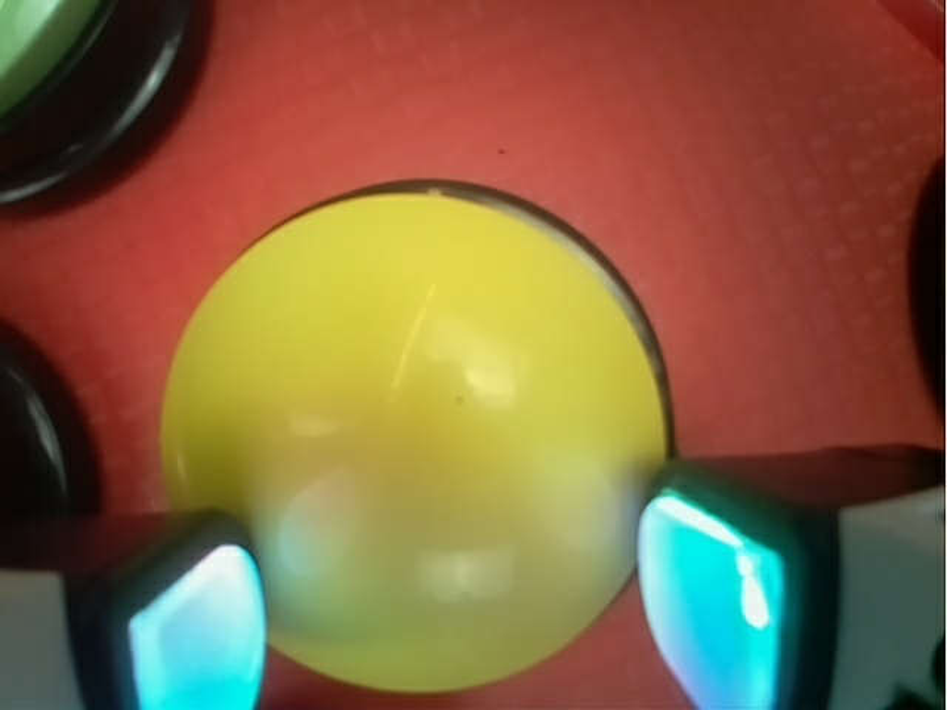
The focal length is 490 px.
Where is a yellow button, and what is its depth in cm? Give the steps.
Position in the image: (468, 502)
Edges: (275, 231), (570, 639)
Span in pixels = √((570 − 275)² + (639 − 231)²) = 503 px
Actual span ≈ 7.2 cm
Depth = focal length × actual span / span in pixels = 490 × 7.2 / 503 = 7.0 cm
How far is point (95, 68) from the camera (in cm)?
8.1
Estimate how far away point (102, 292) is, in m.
0.098
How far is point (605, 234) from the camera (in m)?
0.102
